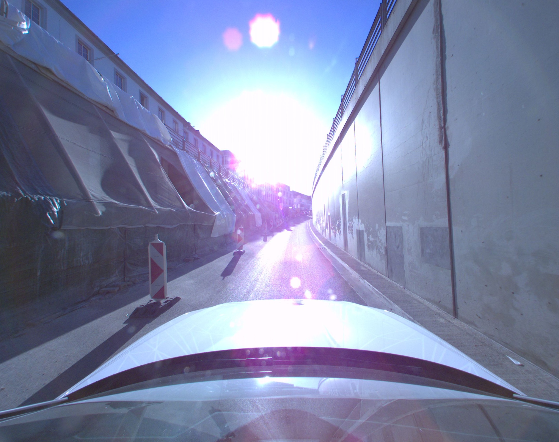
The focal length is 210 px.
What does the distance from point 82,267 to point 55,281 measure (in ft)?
1.56

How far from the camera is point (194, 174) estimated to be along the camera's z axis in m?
12.0

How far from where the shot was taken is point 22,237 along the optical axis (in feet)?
10.2

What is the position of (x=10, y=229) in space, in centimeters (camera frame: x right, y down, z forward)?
(-395, 14, 303)

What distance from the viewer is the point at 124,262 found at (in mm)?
5283

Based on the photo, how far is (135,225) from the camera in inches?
220

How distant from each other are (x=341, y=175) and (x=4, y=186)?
900 cm

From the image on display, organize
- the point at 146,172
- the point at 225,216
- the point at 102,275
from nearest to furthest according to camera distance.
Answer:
the point at 102,275 → the point at 146,172 → the point at 225,216

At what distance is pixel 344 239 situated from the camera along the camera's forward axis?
903 cm

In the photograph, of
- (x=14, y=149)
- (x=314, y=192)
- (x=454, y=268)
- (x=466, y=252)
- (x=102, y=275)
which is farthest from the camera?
(x=314, y=192)

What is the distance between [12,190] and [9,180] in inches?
10.1

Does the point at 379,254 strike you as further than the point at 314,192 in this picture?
No

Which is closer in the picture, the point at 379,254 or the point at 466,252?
the point at 466,252

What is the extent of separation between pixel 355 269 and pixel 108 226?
20.4 feet

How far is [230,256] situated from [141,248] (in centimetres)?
367

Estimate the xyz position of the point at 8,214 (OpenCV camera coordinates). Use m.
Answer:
(-3.90, -0.07, 2.97)

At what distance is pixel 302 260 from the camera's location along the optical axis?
313 inches

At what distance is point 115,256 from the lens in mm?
4940

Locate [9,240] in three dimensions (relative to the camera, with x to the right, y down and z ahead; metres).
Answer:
(-3.90, 0.29, 2.98)

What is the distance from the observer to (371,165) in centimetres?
569

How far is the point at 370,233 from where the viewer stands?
19.6ft

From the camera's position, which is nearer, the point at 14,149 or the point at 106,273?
the point at 14,149

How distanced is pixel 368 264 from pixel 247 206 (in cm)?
1574
